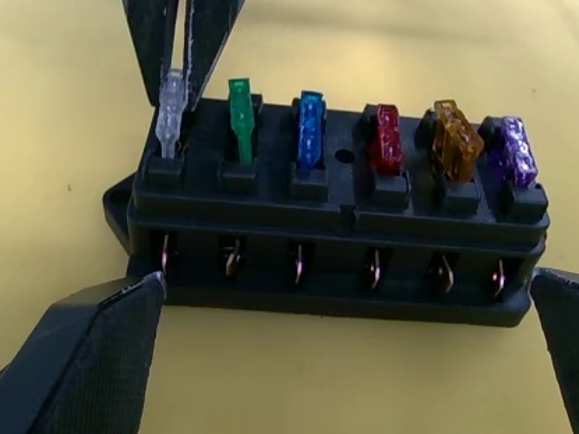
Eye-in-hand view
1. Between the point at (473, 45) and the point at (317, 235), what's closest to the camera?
The point at (317, 235) is closest.
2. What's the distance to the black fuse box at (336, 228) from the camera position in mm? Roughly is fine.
About 121 millimeters.
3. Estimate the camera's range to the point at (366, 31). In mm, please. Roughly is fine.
Around 214 millimeters.
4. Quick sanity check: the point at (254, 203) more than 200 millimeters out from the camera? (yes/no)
No
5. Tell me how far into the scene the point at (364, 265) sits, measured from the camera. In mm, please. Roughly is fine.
The camera is 126 millimeters from the point at (364, 265).
